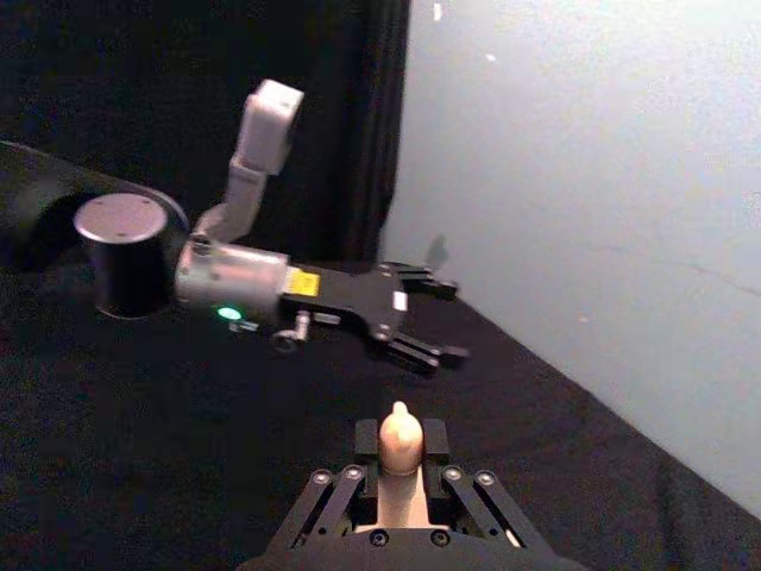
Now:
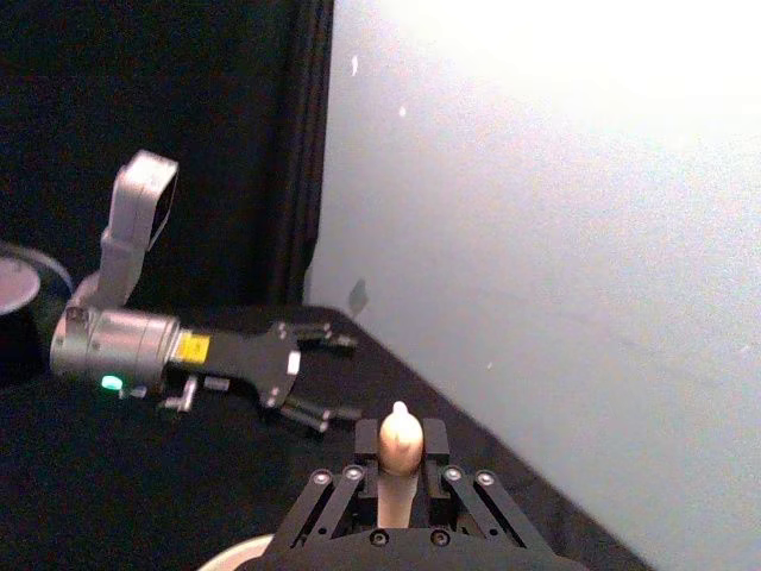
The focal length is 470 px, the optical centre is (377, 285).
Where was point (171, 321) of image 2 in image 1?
[283, 258]
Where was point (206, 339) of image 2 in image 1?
[315, 276]
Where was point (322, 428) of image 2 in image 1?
[434, 363]
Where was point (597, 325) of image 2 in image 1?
[715, 275]
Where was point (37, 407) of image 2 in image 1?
[149, 343]
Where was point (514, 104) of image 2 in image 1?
[624, 38]
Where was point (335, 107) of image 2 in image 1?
[416, 59]
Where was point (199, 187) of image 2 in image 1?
hidden
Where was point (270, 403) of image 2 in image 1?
[382, 337]
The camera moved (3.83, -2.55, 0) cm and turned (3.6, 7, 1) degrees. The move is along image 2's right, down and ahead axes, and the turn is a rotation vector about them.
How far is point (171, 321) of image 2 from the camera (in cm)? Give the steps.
In image 1: (283, 258)
Lens distortion: small
Without the rotation = (283, 258) rotated by (-3.6, -7, -1) degrees = (221, 289)
Parallax in x = 221 - 171 = 50 px
Pixels from centre = 221 - 377 = -156 px
Depth = (focal length · move right - pixels from centre · move ahead) / parallax = (470 · 3.83 - (-156) · 0) / 50 = (1800.1 - 0) / 50 = 1800.1 / 50 = 36.0 cm
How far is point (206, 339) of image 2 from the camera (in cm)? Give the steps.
In image 1: (315, 276)
Lens distortion: small
Without the rotation = (315, 276) rotated by (-3.6, -7, -1) degrees = (255, 307)
Parallax in x = 255 - 206 = 49 px
Pixels from centre = 255 - 377 = -122 px
Depth = (focal length · move right - pixels from centre · move ahead) / parallax = (470 · 3.83 - (-122) · 0) / 49 = (1800.1 - 0) / 49 = 1800.1 / 49 = 36.7 cm
